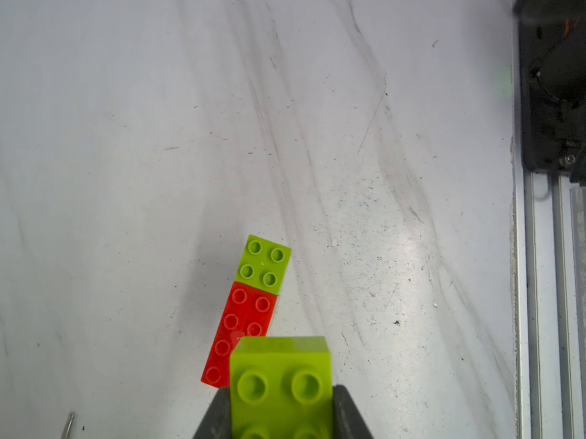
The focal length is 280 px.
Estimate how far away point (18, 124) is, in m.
0.299
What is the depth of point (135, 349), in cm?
26.8
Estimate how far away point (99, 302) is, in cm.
27.3
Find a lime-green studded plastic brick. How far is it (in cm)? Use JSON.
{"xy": [265, 257], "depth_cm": 19.4}
